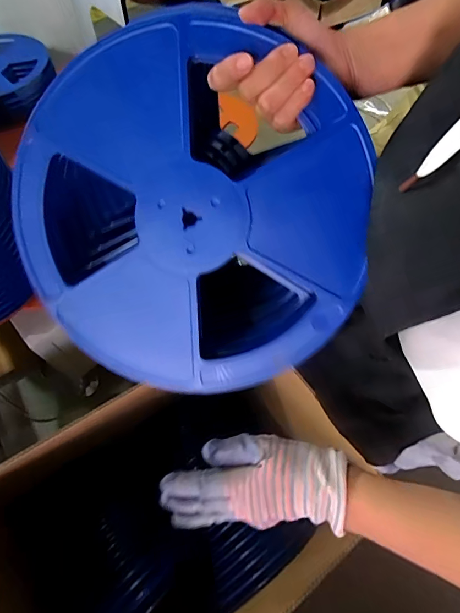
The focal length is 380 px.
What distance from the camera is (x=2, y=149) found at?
40.59 inches

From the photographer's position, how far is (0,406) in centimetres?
115.6

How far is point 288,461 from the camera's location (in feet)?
1.20

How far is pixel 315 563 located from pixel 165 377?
0.46 metres

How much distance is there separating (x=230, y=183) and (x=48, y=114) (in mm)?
173

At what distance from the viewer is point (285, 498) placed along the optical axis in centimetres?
35.9

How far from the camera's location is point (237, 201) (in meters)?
0.32

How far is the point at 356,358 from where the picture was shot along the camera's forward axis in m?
0.41

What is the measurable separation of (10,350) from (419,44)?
1.30m

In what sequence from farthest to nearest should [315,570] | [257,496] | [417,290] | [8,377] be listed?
[8,377], [315,570], [257,496], [417,290]

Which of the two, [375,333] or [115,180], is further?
[375,333]

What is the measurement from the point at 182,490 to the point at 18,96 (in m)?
1.11

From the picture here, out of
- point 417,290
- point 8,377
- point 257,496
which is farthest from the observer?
point 8,377

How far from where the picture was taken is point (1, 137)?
1012 millimetres

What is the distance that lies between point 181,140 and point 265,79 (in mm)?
86

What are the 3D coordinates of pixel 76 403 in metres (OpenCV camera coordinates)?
(-0.492, 0.302, 1.250)

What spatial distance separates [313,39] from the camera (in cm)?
30.0

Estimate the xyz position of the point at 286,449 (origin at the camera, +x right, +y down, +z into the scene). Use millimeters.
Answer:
(51, 130, 374)

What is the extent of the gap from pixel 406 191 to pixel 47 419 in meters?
1.23

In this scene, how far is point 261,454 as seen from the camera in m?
0.37

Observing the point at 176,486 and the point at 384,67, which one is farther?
the point at 176,486

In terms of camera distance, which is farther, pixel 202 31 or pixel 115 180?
pixel 115 180

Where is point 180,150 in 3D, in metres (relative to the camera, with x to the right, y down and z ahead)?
(-0.044, -0.138, 0.320)
